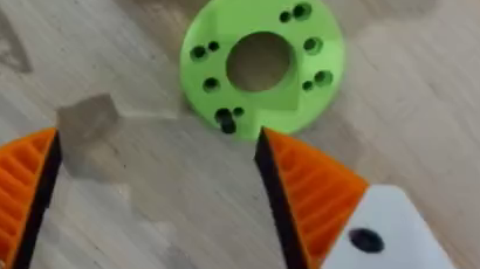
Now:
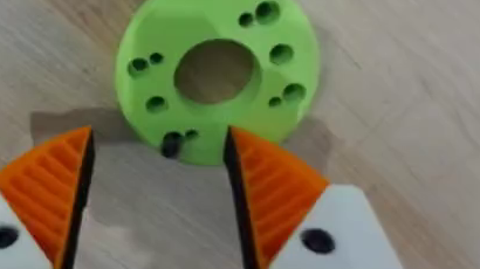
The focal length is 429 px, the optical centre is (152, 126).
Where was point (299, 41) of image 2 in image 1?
[327, 35]
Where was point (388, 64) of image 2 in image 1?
[400, 68]
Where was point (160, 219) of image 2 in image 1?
[201, 192]
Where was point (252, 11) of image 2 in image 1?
[290, 10]
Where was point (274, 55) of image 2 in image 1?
[307, 47]
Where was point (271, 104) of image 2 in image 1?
[304, 87]
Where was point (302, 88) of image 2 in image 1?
[330, 74]
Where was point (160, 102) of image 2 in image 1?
[214, 83]
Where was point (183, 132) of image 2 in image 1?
[231, 109]
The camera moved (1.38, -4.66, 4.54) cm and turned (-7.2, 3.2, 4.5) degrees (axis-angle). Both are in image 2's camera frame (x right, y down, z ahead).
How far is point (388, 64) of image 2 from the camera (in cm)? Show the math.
In image 1: (400, 68)
Lens distortion: small
Corrected for the turn = (400, 68) rotated by (7.2, -3.2, -4.5) degrees = (368, -4)
Shift in y = -4 − 64 = -68 px
Pixels from centre = -4 − 126 = -130 px
Depth = (focal length × move down − pixels from centre × move ahead) / shift = (429 × (-4.66) − (-130) × 4.54) / (-68) = (-1999.14 − (-590.2)) / (-68) = -1408.94 / (-68) = 20.7 cm
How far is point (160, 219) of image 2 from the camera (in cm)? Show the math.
In image 1: (201, 192)
Lens distortion: small
Corrected for the turn = (201, 192) rotated by (7.2, -3.2, -4.5) degrees = (179, 134)
Shift in y = 134 − 219 = -85 px
Pixels from centre = 134 − 126 = 8 px
Depth = (focal length × move down − pixels from centre × move ahead) / shift = (429 × (-4.66) − 8 × 4.54) / (-85) = (-1999.14 − 36.32) / (-85) = -2035.46 / (-85) = 23.9 cm
